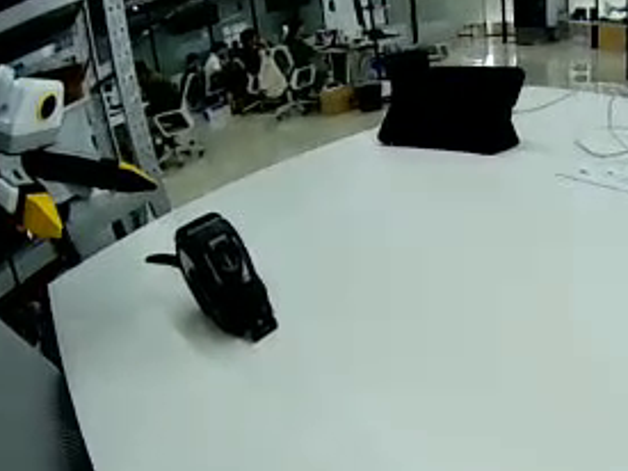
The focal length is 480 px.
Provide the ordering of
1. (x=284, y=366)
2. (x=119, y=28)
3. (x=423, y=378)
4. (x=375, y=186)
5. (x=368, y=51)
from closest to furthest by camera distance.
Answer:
(x=423, y=378), (x=284, y=366), (x=375, y=186), (x=119, y=28), (x=368, y=51)

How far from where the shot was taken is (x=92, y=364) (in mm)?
410

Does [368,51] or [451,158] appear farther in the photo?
[368,51]

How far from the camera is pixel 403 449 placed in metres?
0.24

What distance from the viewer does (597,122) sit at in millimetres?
771

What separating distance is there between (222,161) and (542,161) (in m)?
3.59

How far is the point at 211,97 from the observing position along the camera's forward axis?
17.654 ft

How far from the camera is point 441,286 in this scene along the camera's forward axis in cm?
37.8

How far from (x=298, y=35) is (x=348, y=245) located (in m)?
5.50

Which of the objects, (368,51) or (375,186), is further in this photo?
(368,51)

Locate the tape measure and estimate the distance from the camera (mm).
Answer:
(224, 270), 375 mm

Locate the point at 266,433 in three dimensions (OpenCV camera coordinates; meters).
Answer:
(-0.033, 0.118, 0.279)

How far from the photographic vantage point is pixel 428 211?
520 mm

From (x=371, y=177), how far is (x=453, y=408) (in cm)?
44.6

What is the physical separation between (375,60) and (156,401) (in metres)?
4.97

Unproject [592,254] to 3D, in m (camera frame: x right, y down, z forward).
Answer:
(0.239, 0.010, 0.371)

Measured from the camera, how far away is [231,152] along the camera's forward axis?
4.22 meters

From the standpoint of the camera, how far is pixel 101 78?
1365 millimetres
